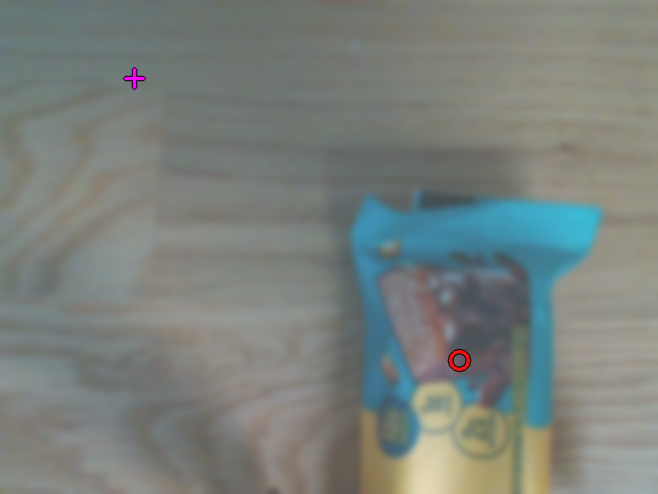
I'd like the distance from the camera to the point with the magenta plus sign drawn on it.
163 mm
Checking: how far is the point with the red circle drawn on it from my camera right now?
145 mm
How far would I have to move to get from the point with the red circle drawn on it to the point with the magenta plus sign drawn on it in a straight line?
108 mm
